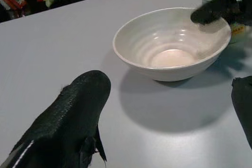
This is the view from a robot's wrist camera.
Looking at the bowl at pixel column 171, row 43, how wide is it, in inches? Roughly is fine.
6
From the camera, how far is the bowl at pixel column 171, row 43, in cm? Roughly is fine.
33
